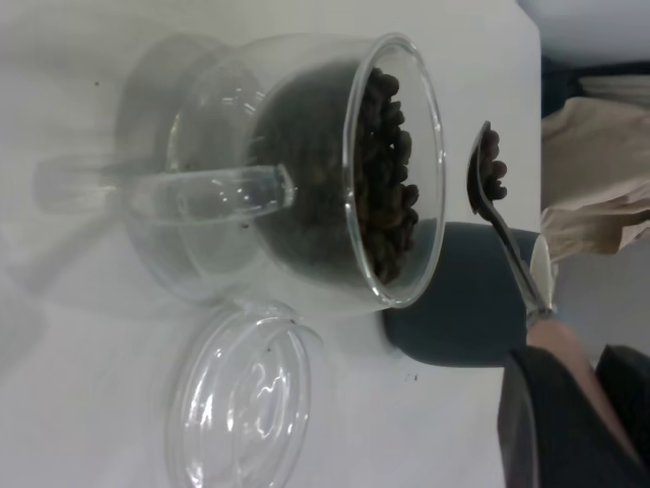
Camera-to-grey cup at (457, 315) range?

0.353m

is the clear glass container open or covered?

It's open, with nothing covering the top.

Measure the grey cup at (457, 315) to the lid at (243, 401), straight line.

0.144m

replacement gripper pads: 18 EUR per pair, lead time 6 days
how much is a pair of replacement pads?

A pair costs 18 EUR.

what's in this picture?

A gripper holds a spoon of dark brown beans near a clear glass cup of the same beans, with a glass lid and a dark grey cup on a white surface.

